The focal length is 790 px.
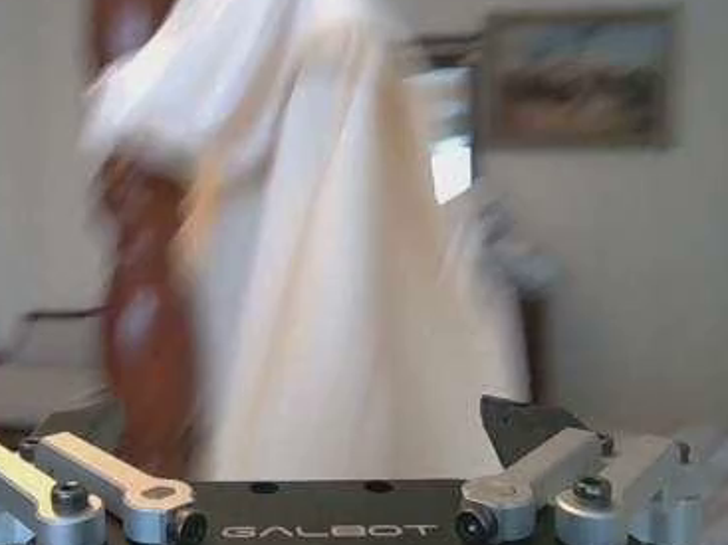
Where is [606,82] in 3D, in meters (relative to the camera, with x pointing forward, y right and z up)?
(3.264, 0.968, 0.773)

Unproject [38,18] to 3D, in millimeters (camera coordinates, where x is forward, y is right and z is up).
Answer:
(3353, -1477, 1157)

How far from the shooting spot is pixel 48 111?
335.8cm

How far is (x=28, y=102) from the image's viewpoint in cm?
335.4

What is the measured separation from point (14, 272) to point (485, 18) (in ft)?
7.724

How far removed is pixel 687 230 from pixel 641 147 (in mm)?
379

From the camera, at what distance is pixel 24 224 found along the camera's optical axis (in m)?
3.411

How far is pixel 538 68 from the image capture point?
3272 mm

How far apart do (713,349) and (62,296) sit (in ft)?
9.053

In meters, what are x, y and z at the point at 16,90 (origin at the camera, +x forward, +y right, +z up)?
(3.359, -1.578, 0.831)

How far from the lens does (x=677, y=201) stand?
328.8cm

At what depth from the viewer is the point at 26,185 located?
339.3 cm

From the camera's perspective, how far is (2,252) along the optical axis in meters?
3.431

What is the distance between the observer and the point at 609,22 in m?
3.233

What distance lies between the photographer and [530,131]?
3310mm
